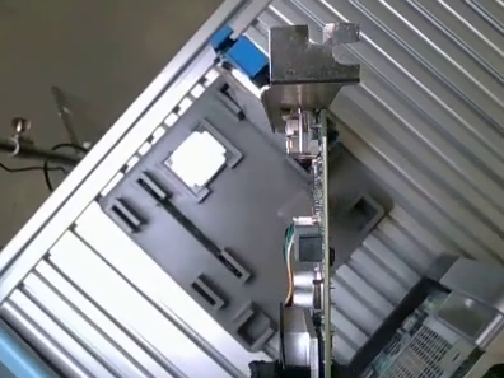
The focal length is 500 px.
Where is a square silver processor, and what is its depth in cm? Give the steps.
Pixel: (197, 159)
Edge pixels: (179, 178), (217, 140)
Size in pixels = √((217 − 179)² + (178 − 140)²) = 54 px
Actual size ≈ 5.2 cm
Distance = focal length × actual size ÷ size in pixels = 500 × 5.2 ÷ 54 = 48.1 cm
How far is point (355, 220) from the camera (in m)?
0.487
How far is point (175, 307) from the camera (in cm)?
50.2
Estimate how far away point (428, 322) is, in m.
0.436
